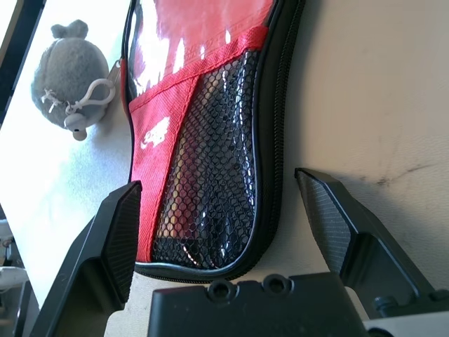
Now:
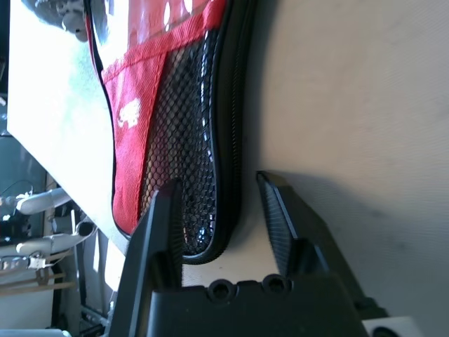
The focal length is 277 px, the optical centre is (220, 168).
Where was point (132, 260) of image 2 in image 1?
on the gripper
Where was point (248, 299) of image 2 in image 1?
on the gripper
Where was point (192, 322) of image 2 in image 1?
on the gripper
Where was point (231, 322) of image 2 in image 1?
on the gripper
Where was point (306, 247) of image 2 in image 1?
on the gripper
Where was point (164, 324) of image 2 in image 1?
on the gripper
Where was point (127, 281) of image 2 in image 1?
on the gripper
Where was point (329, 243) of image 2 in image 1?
on the gripper
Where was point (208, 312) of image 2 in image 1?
on the gripper
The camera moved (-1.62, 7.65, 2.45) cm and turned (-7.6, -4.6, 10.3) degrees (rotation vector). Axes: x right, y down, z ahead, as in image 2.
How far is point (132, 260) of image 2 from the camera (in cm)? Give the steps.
In image 1: it moves with the camera, so can't triangulate
Estimated depth ≈ 8.3 cm
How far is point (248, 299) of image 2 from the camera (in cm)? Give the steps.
In image 1: it moves with the camera, so can't triangulate
Estimated depth ≈ 6.2 cm
